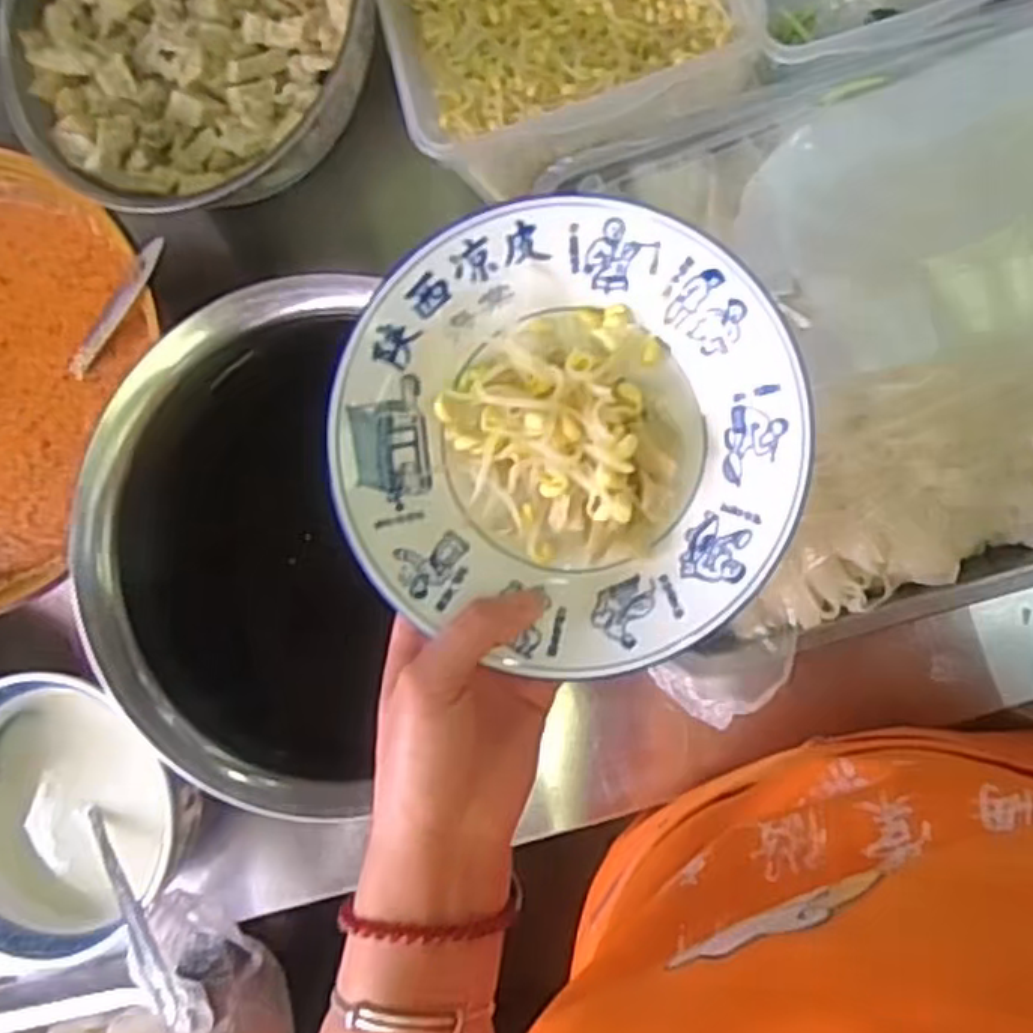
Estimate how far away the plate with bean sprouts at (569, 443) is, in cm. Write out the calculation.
Edges: (328, 437), (814, 437)
Actual span ≈ 21.1 cm
Span in pixels = 814 − 328 = 486 px
Focal length ≈ 960 px
Depth = focal length × actual span ÷ span in pixels = 960 × 21.1 ÷ 486 = 41.7 cm
